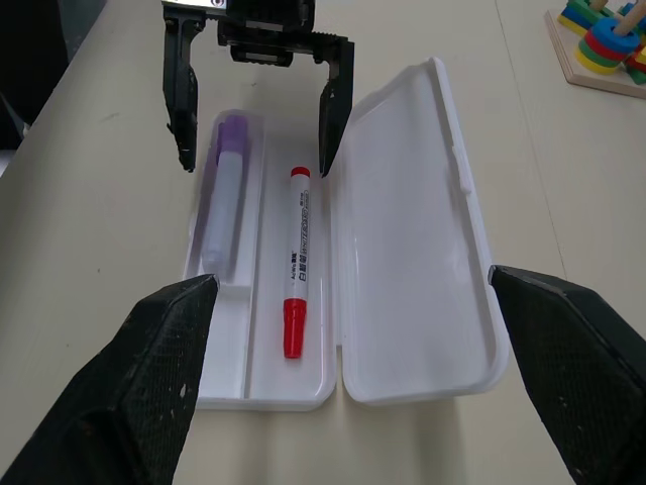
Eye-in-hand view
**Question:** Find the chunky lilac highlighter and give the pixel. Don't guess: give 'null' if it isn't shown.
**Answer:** 224,207

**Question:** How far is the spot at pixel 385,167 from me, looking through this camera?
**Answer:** 24.8 cm.

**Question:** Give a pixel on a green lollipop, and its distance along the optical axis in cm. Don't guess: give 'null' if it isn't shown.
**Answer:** null

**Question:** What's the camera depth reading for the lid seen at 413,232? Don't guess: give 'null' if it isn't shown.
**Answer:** 21.0 cm.

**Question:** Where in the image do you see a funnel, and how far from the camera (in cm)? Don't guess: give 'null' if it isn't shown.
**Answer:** null

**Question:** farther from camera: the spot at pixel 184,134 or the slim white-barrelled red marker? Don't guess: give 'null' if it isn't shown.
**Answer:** The slim white-barrelled red marker.

